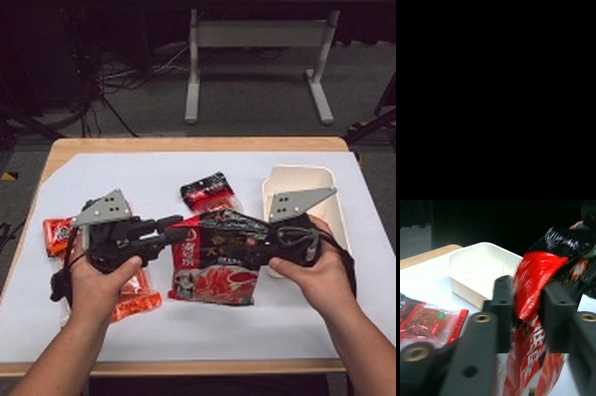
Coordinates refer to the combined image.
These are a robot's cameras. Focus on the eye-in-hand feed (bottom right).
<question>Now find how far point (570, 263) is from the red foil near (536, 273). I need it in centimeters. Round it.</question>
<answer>roughly 3 centimeters</answer>
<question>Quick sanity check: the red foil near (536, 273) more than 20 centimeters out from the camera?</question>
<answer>no</answer>
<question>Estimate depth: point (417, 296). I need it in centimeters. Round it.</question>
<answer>I'd say 40 centimeters.</answer>
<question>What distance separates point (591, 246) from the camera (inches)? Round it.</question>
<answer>5 inches from the camera.</answer>
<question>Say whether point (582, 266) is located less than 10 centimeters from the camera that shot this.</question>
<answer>no</answer>
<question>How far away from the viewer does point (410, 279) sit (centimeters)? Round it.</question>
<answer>I'd estimate 44 centimeters.</answer>
